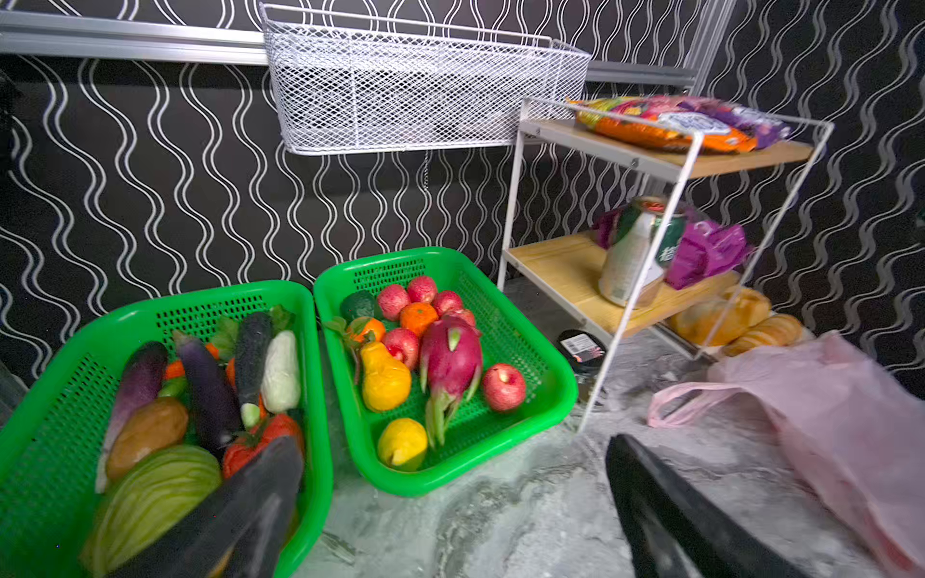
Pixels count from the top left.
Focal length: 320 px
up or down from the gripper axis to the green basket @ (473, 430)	down
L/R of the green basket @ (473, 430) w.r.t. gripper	right
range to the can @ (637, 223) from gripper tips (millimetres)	332
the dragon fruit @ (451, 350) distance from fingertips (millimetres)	328
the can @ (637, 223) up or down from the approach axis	down
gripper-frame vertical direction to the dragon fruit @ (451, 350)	down
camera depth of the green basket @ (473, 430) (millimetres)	420
